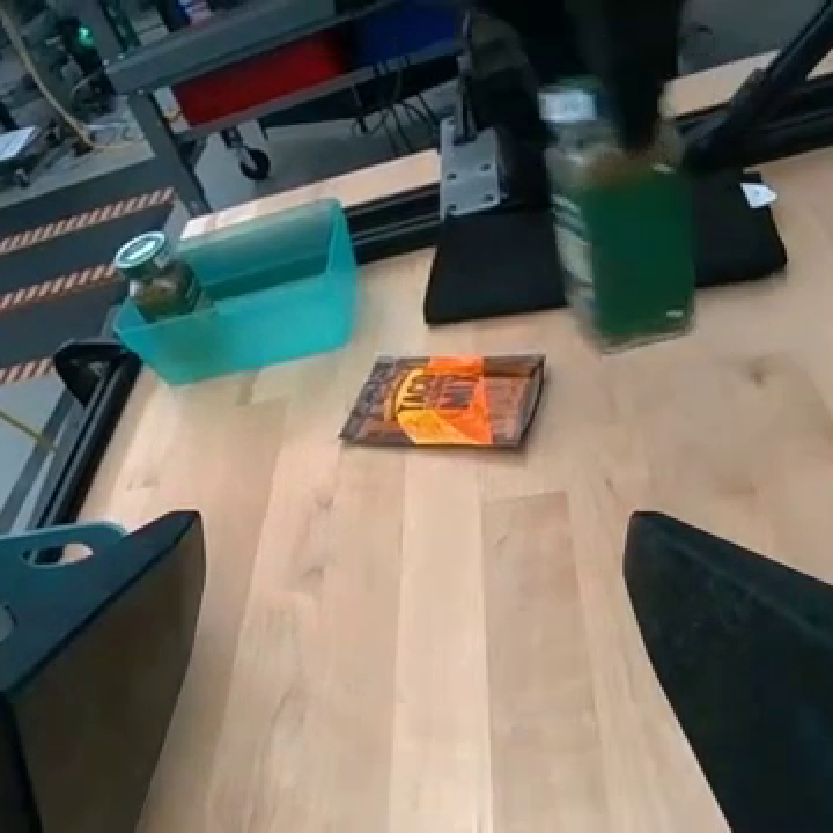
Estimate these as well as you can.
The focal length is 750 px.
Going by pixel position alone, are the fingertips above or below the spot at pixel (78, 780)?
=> Above.
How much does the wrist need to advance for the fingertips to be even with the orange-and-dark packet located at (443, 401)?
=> Approx. 36.5 centimeters.
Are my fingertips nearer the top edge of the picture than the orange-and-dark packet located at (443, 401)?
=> No.
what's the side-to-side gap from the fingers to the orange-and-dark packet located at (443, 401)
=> Right: 5.0 centimeters.
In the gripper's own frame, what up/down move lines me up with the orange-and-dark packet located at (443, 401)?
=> Down: 9.7 centimeters.
